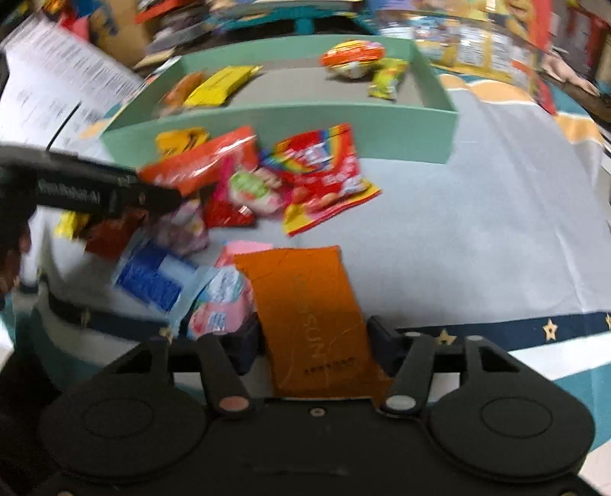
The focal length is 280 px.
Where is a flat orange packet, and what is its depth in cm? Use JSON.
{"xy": [313, 305], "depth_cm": 14.2}
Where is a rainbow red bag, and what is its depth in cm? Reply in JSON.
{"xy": [320, 175], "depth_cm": 20.3}
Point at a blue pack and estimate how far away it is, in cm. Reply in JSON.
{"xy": [152, 278], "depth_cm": 18.2}
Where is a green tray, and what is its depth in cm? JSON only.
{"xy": [286, 126], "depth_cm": 23.0}
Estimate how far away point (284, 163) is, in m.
0.198
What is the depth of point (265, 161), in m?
0.199
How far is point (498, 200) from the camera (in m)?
0.213
